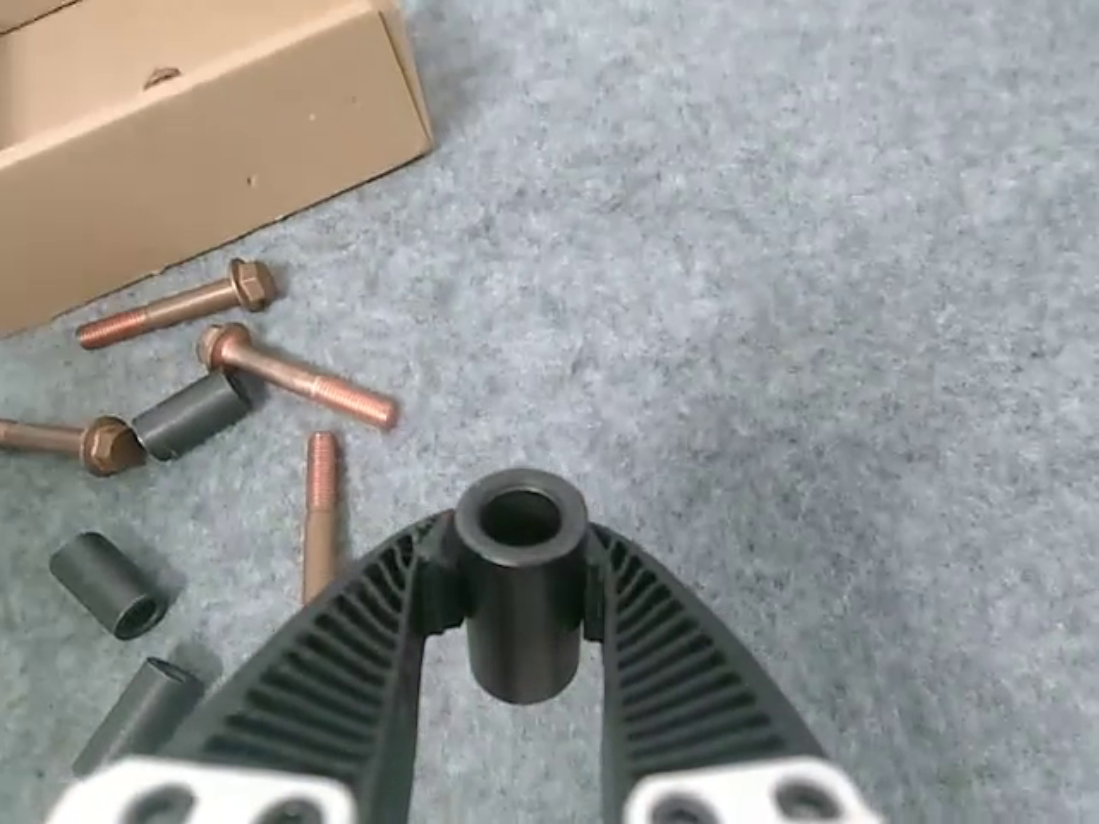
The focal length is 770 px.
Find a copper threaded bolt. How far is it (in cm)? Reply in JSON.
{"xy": [249, 287], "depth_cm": 27.8}
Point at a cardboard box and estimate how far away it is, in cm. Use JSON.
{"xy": [292, 103], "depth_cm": 26.5}
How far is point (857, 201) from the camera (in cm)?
27.9
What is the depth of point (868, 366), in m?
0.252
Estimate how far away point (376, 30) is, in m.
0.256
